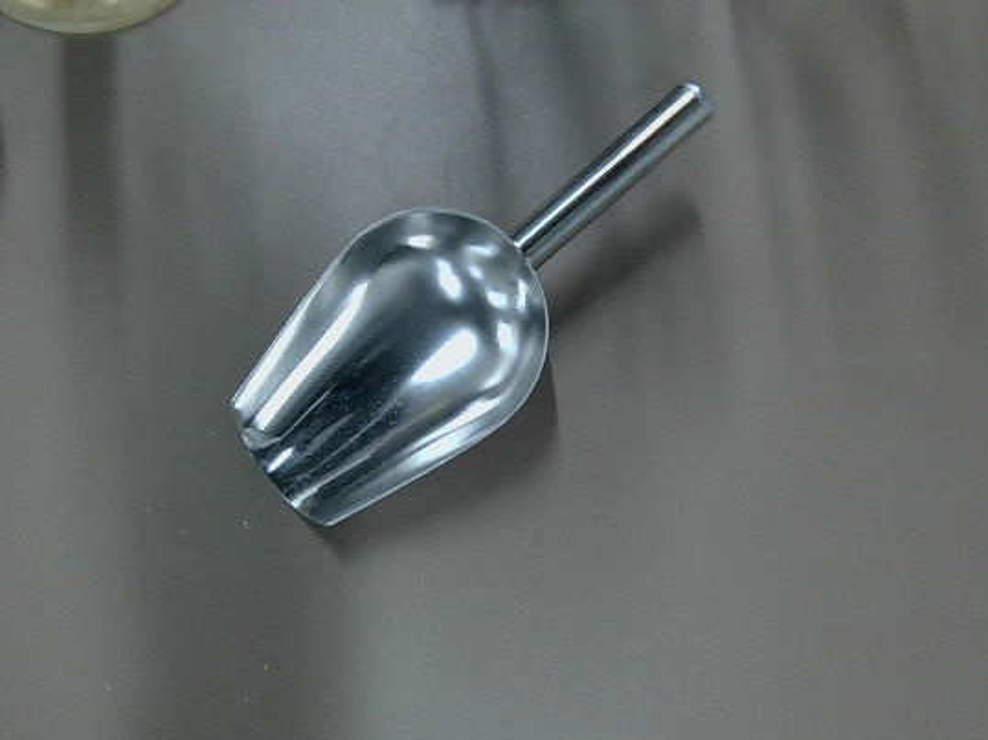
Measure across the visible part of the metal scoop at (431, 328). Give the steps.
True span ≈ 21.1 cm
Endpoints: (276, 484), (638, 121)
Span in pixels = √((638 − 276)² + (484 − 121)²) = 513 px
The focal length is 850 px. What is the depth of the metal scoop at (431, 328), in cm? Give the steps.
Depth = focal length × true span ÷ span in pixels = 850 × 21.1 ÷ 513 = 35.0 cm
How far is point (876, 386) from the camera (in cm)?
37.0
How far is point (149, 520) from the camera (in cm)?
37.3
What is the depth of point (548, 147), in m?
0.385
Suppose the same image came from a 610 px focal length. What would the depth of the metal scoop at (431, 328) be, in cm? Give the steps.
Depth = focal length × true span ÷ span in pixels = 610 × 21.1 ÷ 513 = 25.1 cm
